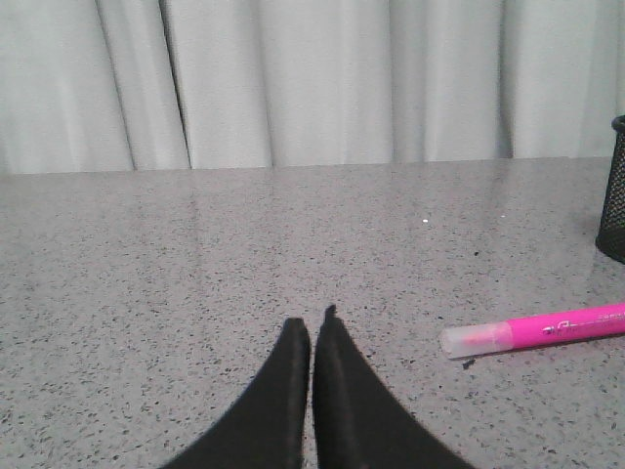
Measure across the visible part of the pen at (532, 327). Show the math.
True size ≈ 1.6 cm
Edge pixels: (531, 317), (536, 346)
Size in pixels = √((536 - 531)² + (346 - 317)²) = 29 px
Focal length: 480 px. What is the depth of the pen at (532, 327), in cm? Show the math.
Depth = focal length · true size / size in pixels = 480 · 1.6 / 29 = 26.5 cm
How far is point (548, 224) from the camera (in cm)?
42.5
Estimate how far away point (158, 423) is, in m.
0.226
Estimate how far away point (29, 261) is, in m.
0.397
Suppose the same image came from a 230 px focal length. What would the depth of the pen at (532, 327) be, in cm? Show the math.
Depth = focal length · true size / size in pixels = 230 · 1.6 / 29 = 12.7 cm
